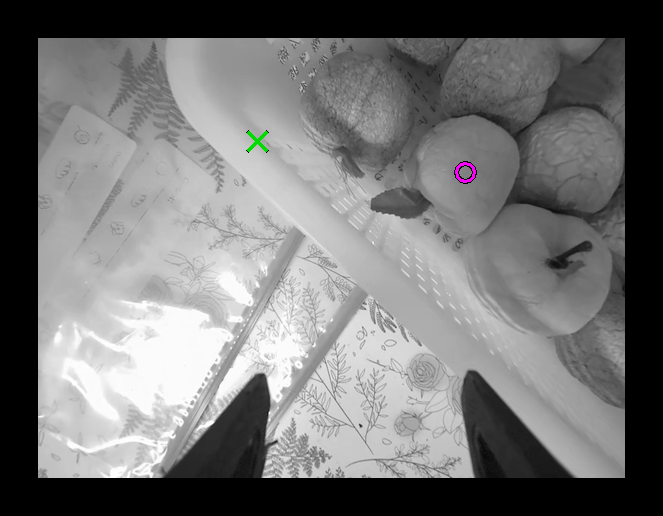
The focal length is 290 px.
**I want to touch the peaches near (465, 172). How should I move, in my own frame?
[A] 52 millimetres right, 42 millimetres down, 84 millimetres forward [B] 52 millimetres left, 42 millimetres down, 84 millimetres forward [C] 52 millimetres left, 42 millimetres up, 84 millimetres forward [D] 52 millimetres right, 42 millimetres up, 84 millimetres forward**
D

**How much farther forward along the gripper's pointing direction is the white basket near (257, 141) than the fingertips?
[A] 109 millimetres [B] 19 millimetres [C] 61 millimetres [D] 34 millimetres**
C

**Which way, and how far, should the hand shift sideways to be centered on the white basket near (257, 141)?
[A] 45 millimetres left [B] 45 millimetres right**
A

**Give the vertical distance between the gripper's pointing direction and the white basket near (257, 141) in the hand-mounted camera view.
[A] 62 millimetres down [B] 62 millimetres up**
B

